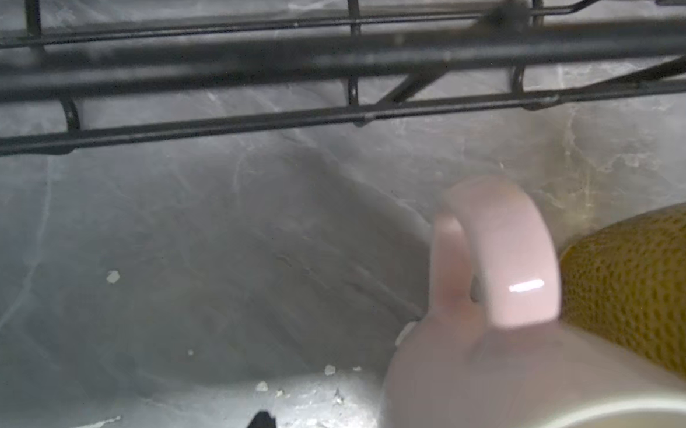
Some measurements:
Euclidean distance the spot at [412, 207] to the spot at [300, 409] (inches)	3.4
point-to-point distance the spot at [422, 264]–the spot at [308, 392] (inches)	2.6
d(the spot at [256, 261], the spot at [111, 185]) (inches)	2.4
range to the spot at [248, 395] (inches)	6.0
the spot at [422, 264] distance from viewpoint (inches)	6.4
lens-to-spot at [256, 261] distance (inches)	6.1
